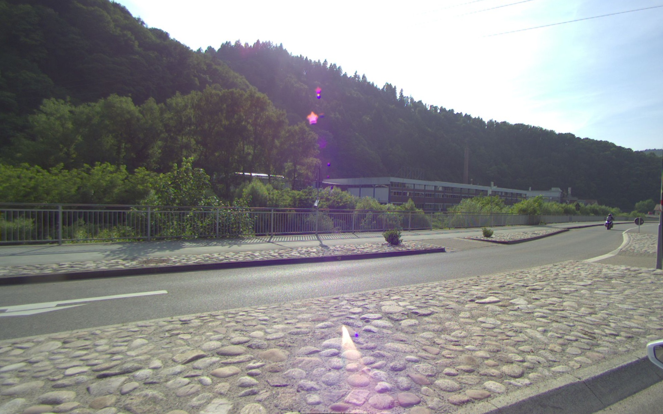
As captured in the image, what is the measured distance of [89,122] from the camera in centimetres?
5988

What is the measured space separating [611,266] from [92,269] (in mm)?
11508

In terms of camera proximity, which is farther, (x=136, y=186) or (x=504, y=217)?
(x=136, y=186)

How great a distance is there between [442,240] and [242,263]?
31.6 feet

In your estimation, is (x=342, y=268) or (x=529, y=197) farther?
(x=529, y=197)

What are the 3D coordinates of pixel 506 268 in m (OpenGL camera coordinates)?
(3.91, -1.30, -7.71)

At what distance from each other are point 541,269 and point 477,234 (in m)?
11.0

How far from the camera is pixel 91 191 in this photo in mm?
37012

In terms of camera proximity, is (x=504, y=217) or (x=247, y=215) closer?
(x=247, y=215)

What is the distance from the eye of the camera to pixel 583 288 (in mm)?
5587

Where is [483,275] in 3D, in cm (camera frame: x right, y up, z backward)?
(300, -126, -680)

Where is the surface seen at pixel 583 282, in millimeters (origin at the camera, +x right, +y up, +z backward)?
(4407, -1242, -6017)

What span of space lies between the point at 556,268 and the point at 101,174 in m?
44.9

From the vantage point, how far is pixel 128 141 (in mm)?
62210

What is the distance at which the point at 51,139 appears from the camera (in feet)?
182

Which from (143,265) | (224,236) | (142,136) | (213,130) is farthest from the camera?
(213,130)

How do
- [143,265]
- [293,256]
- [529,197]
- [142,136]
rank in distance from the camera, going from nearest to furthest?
[143,265] < [293,256] < [529,197] < [142,136]

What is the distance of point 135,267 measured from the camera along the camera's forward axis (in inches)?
302

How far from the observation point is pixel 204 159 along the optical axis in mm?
76096

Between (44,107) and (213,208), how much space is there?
64922mm

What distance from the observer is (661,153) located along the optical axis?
8707 millimetres

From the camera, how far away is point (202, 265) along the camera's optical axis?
8385mm

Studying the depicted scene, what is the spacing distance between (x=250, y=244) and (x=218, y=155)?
6822 cm
